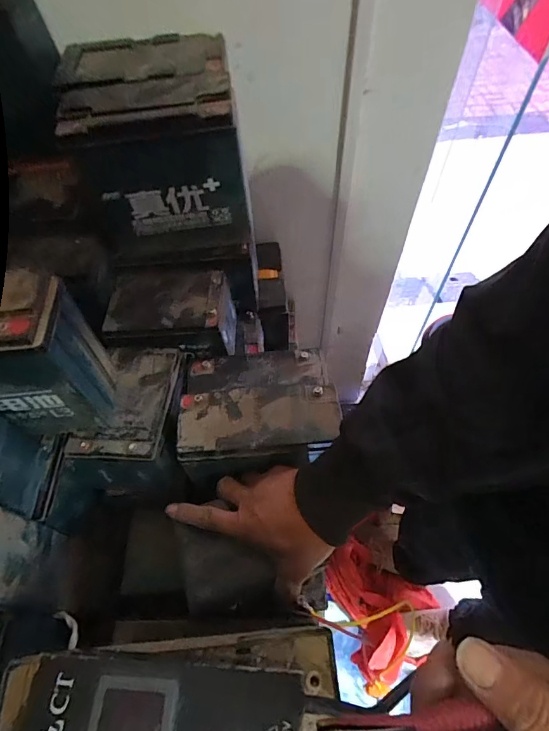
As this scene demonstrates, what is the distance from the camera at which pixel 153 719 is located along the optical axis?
0.209 m

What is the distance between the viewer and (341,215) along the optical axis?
74.6cm

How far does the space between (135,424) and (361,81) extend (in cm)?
50.2

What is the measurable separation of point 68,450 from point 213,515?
170 millimetres

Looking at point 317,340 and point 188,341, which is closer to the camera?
point 188,341

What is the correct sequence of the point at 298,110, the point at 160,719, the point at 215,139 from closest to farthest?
the point at 160,719 < the point at 215,139 < the point at 298,110

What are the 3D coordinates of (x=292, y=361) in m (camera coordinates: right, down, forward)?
(0.023, -0.005, 0.522)

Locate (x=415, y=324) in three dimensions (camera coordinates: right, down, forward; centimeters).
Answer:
(67.5, -19.9, 196.9)

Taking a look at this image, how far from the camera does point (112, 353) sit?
0.506m

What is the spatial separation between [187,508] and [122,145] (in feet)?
1.219

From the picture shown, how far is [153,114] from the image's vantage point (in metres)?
0.385

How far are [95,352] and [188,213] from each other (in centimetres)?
19.3

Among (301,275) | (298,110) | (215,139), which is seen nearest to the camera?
(215,139)

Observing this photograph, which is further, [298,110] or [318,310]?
[318,310]

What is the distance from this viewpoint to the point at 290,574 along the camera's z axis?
0.387m

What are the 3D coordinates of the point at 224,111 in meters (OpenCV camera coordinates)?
(-0.048, -0.244, 0.395)

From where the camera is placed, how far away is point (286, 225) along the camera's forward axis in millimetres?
755

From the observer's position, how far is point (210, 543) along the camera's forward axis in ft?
1.422

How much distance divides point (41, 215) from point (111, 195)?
11.6 centimetres

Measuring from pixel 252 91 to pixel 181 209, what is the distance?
0.679 feet

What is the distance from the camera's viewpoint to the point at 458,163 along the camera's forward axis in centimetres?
149.3

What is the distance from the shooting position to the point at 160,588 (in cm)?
49.9

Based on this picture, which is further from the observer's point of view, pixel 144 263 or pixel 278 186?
pixel 278 186
